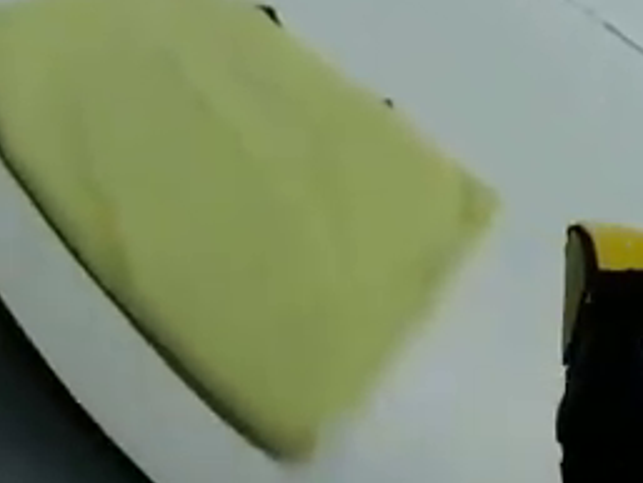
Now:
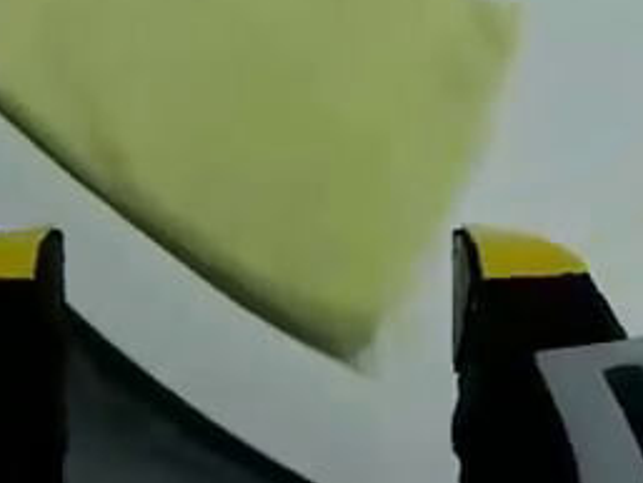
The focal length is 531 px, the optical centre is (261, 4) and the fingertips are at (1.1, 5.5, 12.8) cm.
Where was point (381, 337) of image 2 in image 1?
[316, 452]
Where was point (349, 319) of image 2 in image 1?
[289, 428]
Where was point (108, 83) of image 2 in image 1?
[118, 177]
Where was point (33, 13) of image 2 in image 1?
[59, 87]
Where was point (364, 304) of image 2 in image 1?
[303, 420]
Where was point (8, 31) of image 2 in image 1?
[29, 93]
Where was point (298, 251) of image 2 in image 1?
[254, 360]
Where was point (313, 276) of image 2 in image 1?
[268, 391]
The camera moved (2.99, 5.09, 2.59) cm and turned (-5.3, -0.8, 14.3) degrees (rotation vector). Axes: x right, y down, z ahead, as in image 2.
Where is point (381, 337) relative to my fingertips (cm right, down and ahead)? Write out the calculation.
Same point in image 1: (316, 452)
Lens distortion: too large to triangulate
Estimated depth ~ 17.9 cm
Right of the camera ~ 4.8 cm
Down from the camera ~ 13.4 cm
Offset = (right, down, depth) - fingertips = (4.8, 13.4, 17.9) - (1.1, 5.5, 12.8) = (3.7, 7.9, 5.1) cm
Between the fingers? no
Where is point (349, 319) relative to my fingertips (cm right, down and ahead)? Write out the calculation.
Same point in image 1: (289, 428)
Lens distortion: too large to triangulate
Estimated depth ~ 18.2 cm
Right of the camera ~ 3.5 cm
Down from the camera ~ 12.5 cm
Offset = (right, down, depth) - fingertips = (3.5, 12.5, 18.2) - (1.1, 5.5, 12.8) = (2.4, 7.0, 5.4) cm
Between the fingers? no
